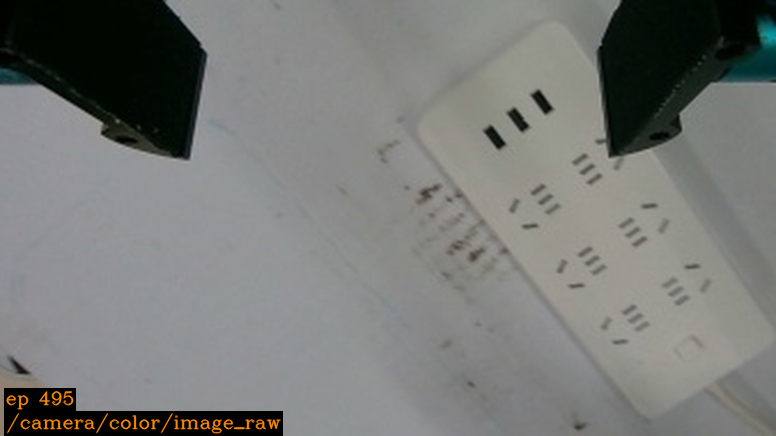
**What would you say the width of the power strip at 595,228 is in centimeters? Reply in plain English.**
Maybe 8.4 centimeters.

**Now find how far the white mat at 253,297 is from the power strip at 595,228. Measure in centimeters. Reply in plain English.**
19.8 centimeters

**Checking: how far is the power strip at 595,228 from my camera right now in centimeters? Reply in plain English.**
25.2 centimeters or so.

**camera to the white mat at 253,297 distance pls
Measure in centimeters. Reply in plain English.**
Somewhere near 29.0 centimeters.

